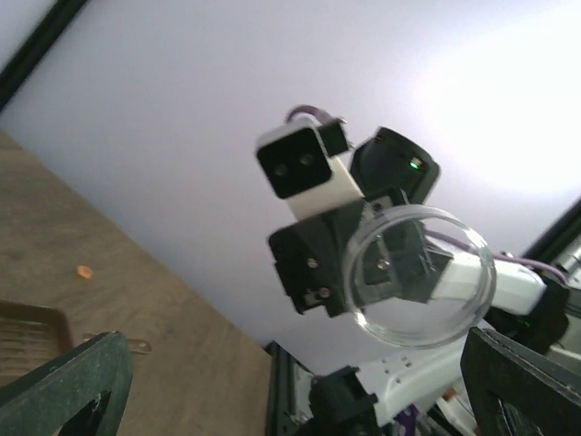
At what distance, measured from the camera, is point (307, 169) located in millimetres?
238

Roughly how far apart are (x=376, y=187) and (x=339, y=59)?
1.579ft

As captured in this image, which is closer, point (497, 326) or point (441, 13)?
point (497, 326)

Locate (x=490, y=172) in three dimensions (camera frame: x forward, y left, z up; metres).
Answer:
(0.734, -0.413, 0.095)

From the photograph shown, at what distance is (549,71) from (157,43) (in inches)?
30.31

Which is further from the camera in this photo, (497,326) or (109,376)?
(497,326)

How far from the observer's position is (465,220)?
0.752 m

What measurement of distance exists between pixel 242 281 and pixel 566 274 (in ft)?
2.226

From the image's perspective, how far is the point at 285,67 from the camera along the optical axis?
70.3 cm

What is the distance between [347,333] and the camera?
787mm

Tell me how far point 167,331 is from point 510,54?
79.9cm

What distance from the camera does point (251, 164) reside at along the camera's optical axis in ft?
2.394

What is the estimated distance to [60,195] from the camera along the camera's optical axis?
2.049 ft

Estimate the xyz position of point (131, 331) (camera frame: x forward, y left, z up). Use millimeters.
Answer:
(476, 211, -151)

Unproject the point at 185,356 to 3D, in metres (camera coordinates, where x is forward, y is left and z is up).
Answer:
(0.516, 0.151, -0.200)

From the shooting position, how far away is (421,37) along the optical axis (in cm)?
68.8

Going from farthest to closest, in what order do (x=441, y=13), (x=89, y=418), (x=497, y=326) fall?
(x=441, y=13), (x=497, y=326), (x=89, y=418)

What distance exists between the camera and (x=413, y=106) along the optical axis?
707 millimetres

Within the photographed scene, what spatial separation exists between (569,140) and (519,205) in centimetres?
15.8

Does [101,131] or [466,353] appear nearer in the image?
[466,353]

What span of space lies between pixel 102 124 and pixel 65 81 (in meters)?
0.107

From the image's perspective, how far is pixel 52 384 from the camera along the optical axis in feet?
0.219

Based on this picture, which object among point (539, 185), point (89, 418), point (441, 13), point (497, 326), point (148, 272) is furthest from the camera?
point (539, 185)
